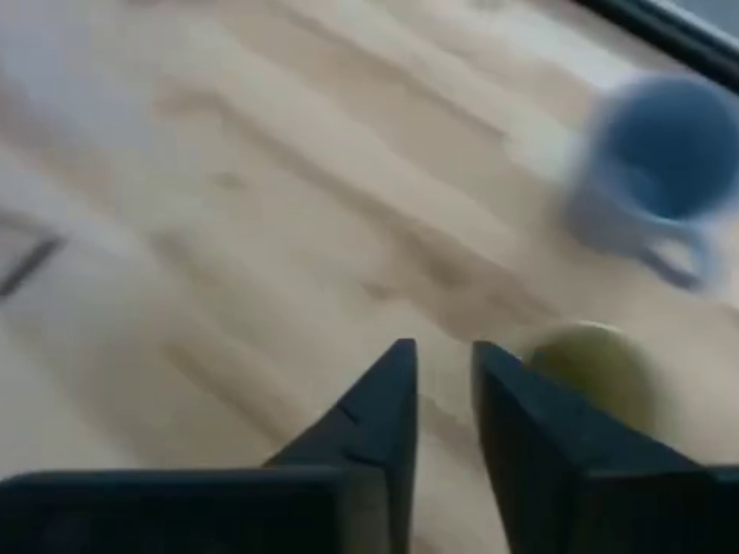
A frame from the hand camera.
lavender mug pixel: (675, 154)
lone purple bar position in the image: Not in this picture.
